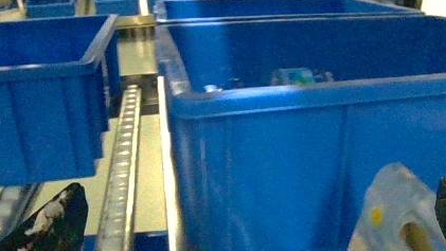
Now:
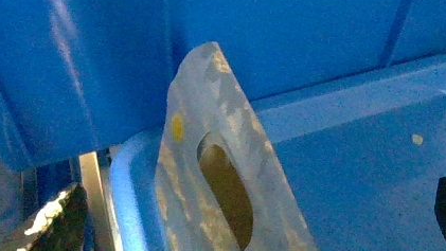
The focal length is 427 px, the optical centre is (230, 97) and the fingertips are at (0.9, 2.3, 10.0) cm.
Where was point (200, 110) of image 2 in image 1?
[397, 200]
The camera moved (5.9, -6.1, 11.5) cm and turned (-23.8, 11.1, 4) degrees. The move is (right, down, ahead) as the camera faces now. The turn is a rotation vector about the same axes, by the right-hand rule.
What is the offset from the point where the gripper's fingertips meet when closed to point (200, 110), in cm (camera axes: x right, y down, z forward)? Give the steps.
In image 1: (397, 200)
Lens distortion: small
Corrected for the turn = (397, 200) rotated by (23.8, -11.1, -4) degrees = (306, 10)
Parallax in x = 306 − 200 = 106 px
Pixels from centre = 306 − 230 = 76 px
Depth = (focal length × move right − pixels from centre × move ahead) ÷ parallax = (427 × 5.9 − 76 × 11.5) ÷ 106 = (2519.3 − 874) ÷ 106 = 1645.3 ÷ 106 = 15.5 cm
Right of the camera = (x − centre x) × depth ÷ focal length = (200 − 230) × 15.5 ÷ 427 = -1.1 cm
Down from the camera = (y − centre y) × depth ÷ focal length = (110 − 97) × 15.5 ÷ 427 = 0.5 cm
From the fingertips = (right, down, depth) − fingertips = (-1.1, 0.5, 15.5) − (0.9, 2.3, 10.0) = (-2.0, -1.8, 5.5) cm
Between the fingers? no
